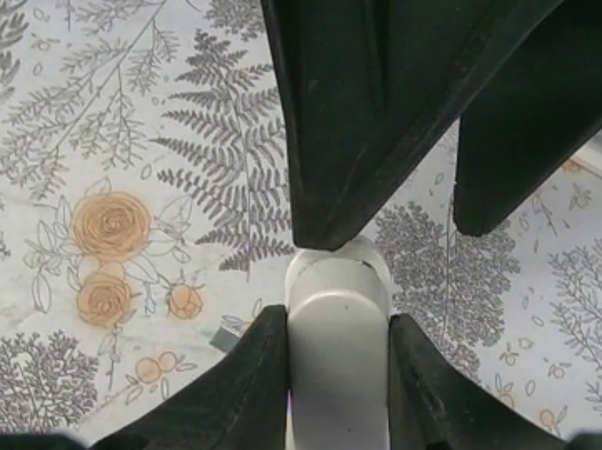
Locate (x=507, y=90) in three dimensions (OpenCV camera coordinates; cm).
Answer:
(6.5, -4.2, 20.2)

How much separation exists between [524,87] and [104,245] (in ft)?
0.76

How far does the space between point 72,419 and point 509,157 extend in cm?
23.3

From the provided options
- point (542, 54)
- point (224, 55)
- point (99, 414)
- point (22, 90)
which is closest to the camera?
point (542, 54)

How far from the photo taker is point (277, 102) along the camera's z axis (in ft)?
1.30

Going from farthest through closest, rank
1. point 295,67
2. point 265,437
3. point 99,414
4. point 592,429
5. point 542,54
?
point 592,429
point 99,414
point 542,54
point 295,67
point 265,437

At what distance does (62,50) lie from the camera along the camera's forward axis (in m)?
0.39

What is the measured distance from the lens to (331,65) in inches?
5.37

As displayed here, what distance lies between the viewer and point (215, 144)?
1.243ft

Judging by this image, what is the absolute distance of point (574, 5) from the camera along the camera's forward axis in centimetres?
18.9

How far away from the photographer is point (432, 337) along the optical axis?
34.7 cm

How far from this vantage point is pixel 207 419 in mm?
85

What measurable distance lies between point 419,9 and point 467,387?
0.07 meters

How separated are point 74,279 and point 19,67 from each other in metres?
0.13

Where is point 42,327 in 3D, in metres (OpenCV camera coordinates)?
(-0.126, 0.051, 0.326)

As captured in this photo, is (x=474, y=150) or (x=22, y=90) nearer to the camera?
(x=474, y=150)

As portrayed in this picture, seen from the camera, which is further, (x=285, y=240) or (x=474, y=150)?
(x=285, y=240)

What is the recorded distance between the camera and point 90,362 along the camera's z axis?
32.2 centimetres

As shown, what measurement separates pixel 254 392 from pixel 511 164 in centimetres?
14.2

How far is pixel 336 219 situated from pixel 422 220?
0.793 feet

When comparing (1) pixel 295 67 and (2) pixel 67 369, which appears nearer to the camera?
(1) pixel 295 67

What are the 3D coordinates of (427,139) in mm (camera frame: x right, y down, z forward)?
(25, -17, 128)

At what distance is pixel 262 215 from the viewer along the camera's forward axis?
364 millimetres
